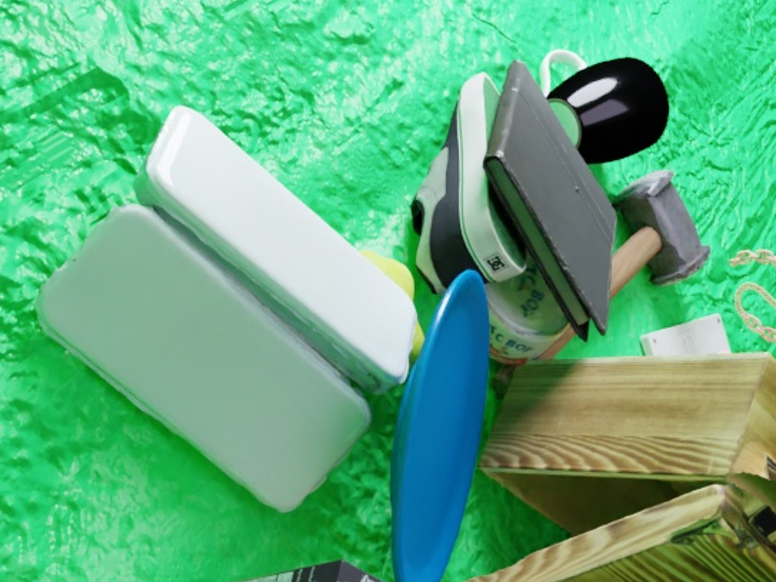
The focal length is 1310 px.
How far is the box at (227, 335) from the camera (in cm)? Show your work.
Edges: (105, 217), (368, 427)
True span parallel to the image plane ~ 20.2 cm
Span in the image = sqrt((368 - 105)**2 + (427 - 217)**2) = 337 px
Depth = focal length * true span / span in the image = 1310 * 20.2 / 337 = 78.5 cm
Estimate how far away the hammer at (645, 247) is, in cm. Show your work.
Edges: (490, 337), (689, 212)
True span parallel to the image plane ~ 20.0 cm
Span in the image = sqrt((689 - 490)**2 + (337 - 212)**2) = 235 px
Depth = focal length * true span / span in the image = 1310 * 20.0 / 235 = 111.5 cm
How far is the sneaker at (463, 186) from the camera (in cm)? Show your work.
Edges: (467, 79), (499, 283)
True span parallel to the image plane ~ 15.6 cm
Span in the image = sqrt((499 - 467)**2 + (283 - 79)**2) = 206 px
Depth = focal length * true span / span in the image = 1310 * 15.6 / 206 = 99.2 cm
